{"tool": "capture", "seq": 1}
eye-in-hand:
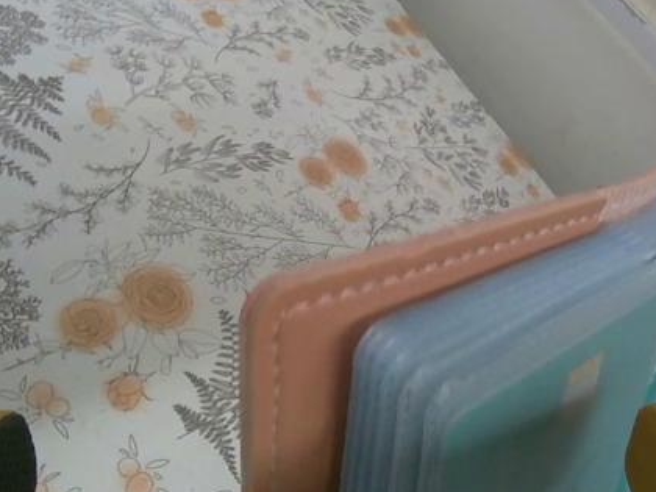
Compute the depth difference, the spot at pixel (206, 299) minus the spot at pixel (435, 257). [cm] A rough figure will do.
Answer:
28cm
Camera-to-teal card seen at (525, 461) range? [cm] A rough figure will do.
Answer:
9cm
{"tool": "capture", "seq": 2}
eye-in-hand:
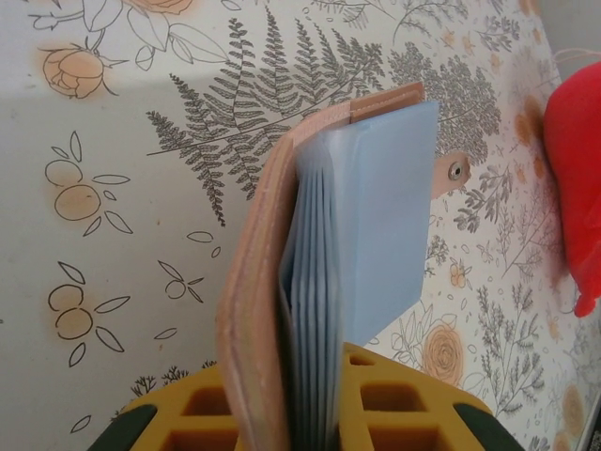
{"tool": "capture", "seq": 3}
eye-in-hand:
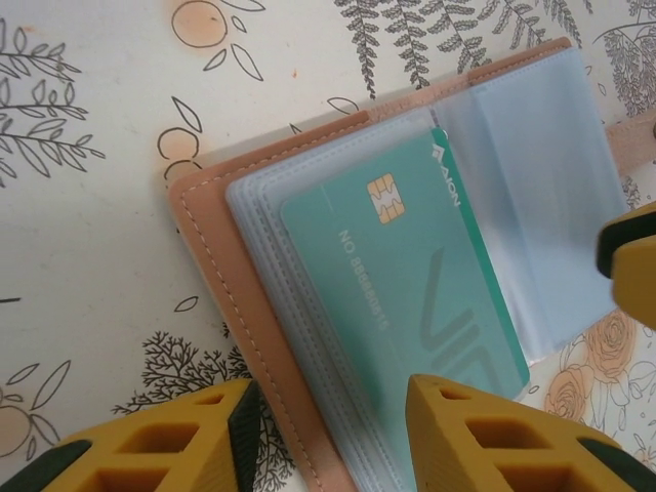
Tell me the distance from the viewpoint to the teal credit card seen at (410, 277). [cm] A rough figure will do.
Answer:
11cm
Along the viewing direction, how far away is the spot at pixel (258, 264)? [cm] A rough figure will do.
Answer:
9cm
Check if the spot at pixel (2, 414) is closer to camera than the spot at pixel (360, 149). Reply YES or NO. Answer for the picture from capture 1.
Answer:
YES
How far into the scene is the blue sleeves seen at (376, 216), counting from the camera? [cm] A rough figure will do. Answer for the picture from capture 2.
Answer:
13cm
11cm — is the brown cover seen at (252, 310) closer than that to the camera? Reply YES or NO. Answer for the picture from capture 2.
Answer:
YES
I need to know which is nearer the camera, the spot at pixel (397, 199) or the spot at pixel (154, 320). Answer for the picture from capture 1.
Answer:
the spot at pixel (154, 320)
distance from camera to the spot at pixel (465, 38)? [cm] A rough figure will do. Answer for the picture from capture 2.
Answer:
30cm
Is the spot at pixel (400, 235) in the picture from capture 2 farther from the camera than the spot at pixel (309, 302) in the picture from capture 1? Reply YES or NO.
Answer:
YES
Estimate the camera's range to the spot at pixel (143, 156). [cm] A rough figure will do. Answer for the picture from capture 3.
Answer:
9cm
